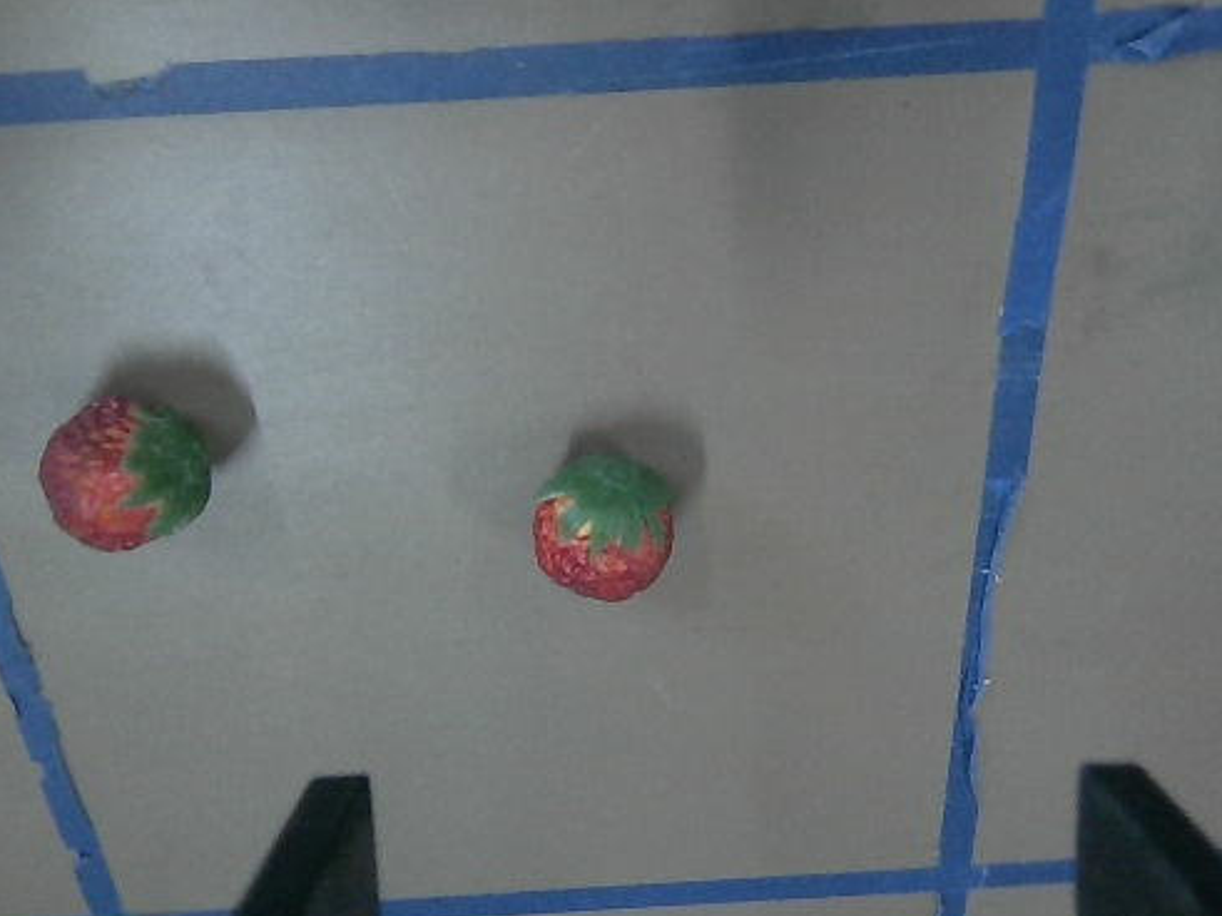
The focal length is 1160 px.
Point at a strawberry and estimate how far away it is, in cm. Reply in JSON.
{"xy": [125, 476], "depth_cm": 23.1}
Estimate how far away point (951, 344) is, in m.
0.253
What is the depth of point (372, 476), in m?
0.264
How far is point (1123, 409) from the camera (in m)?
0.262
